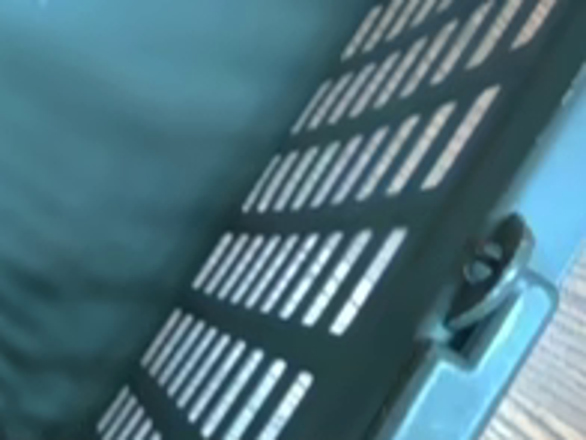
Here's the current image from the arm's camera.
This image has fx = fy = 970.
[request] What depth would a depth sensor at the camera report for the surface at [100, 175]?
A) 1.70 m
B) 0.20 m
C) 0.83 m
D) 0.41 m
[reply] D
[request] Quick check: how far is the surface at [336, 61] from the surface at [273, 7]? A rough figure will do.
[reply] 0.04 m
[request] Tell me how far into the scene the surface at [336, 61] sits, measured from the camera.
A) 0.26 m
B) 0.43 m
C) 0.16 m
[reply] B
